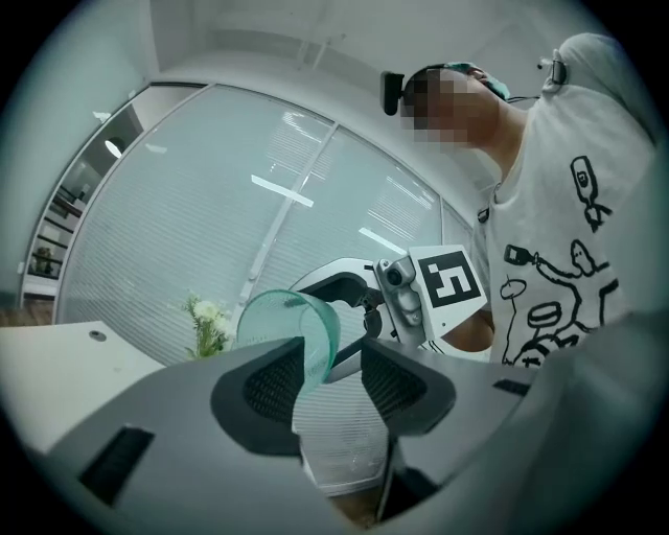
is the camera less than 100 centimeters away from the surface at <263, 208>
Write 1 for yes and 0 for no.

1

I need to know which is nearer the camera, the surface at <189, 253> or the surface at <368, 123>.

the surface at <189, 253>

distance from camera to the surface at <417, 217>?

approximately 107.8 centimeters

whats closer to the camera the surface at <418, 219> or the surface at <362, 229>

the surface at <362, 229>

distance from the surface at <368, 123> to the surface at <263, 208>?

approximately 129.1 centimeters

What distance is the surface at <270, 221> from the camera at?

approximately 65.2 centimeters

